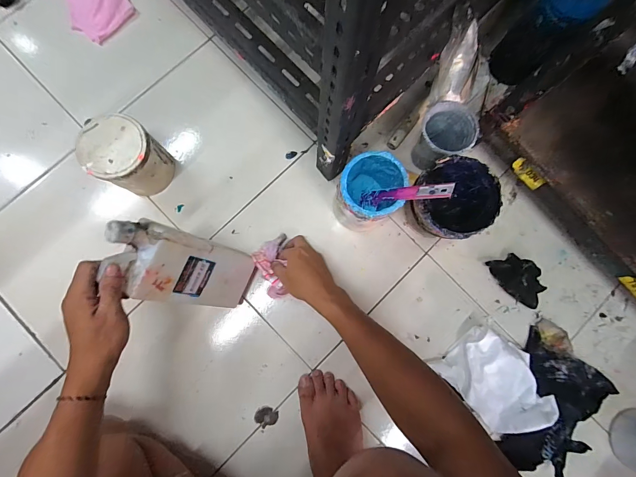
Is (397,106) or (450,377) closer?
(450,377)

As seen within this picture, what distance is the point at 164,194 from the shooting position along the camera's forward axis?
0.587m

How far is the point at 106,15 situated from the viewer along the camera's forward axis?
62.4 cm

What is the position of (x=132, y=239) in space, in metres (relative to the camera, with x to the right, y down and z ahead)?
(-0.220, 0.001, 0.373)

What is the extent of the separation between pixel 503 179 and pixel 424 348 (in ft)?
1.203

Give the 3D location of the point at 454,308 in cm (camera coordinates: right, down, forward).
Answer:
(25.5, 13.1, 58.5)

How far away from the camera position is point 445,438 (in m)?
0.335

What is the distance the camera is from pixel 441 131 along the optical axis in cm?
56.5

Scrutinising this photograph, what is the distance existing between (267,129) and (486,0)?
42.1 centimetres

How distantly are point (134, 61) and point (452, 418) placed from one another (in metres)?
0.805

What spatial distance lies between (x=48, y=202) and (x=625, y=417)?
1.107 m

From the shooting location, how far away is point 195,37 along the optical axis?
636 millimetres

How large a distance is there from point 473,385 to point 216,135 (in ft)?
2.101

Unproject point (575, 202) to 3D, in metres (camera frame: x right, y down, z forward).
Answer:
(0.423, -0.059, 0.515)

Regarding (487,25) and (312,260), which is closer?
(312,260)

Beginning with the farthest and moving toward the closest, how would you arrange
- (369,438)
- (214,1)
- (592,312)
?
(592,312)
(369,438)
(214,1)

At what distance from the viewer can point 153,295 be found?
0.396 m

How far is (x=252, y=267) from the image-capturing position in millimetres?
532

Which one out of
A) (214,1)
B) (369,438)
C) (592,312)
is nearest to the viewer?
(214,1)

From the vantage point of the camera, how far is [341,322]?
0.437m

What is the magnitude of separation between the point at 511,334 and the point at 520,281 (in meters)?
0.104

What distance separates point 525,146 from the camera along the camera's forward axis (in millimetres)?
543
